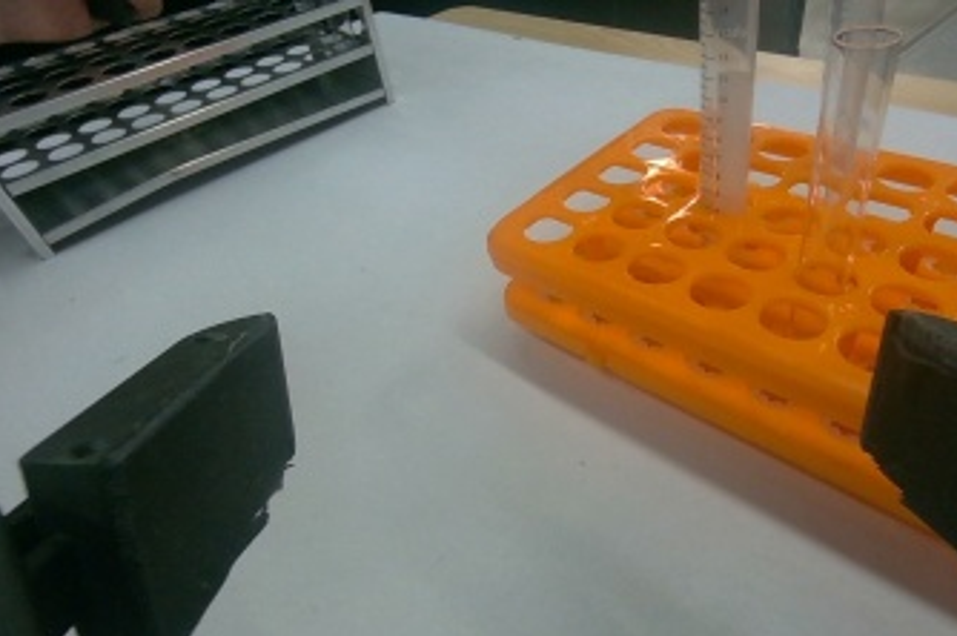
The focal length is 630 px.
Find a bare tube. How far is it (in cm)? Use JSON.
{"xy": [863, 50], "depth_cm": 14.7}
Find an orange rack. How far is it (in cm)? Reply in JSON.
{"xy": [657, 285], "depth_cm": 19.1}
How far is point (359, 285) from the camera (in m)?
0.293
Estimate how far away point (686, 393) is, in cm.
19.7
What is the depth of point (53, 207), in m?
0.343
